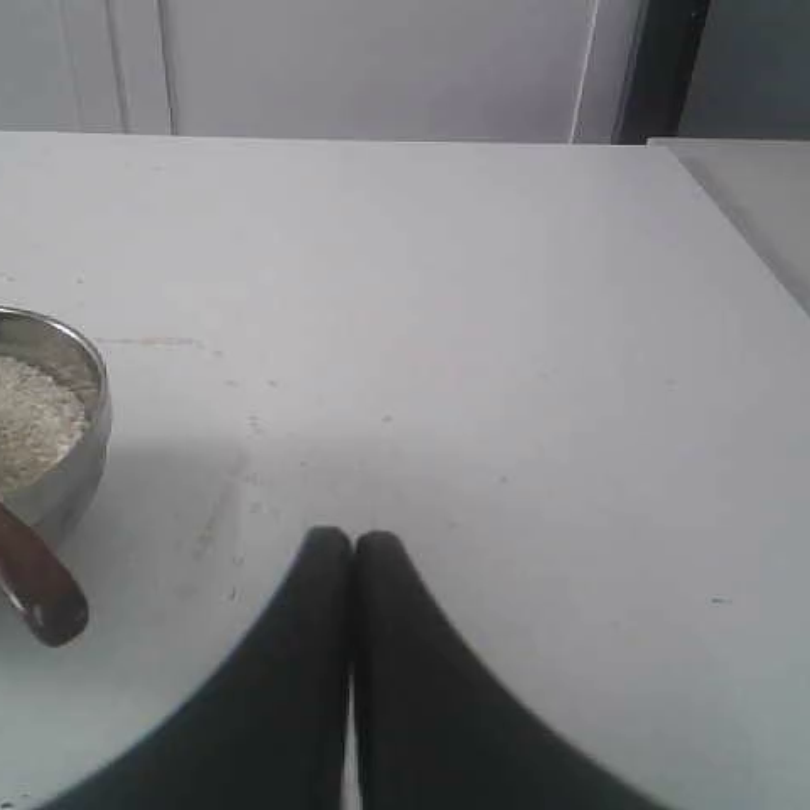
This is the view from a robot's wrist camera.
What is the remaining forward travel for the fingers to reach the bowl near (78,464)? -> Around 6.0 inches to go.
Relative to the hand, does the bowl near (78,464) fall on the left or right? -> I'd say left.
